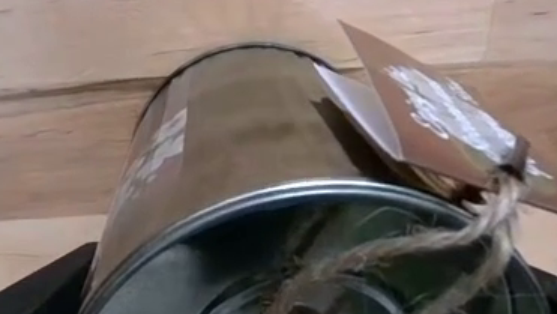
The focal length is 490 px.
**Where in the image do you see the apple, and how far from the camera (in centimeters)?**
no apple visible

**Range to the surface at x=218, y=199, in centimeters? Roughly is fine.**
6

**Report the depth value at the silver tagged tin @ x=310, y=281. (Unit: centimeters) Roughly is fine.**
7

